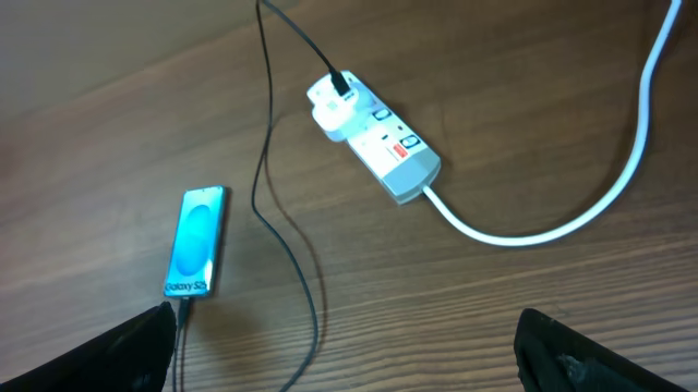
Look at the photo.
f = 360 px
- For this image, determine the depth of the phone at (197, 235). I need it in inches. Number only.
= 17.8
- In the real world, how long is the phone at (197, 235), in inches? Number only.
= 5.6
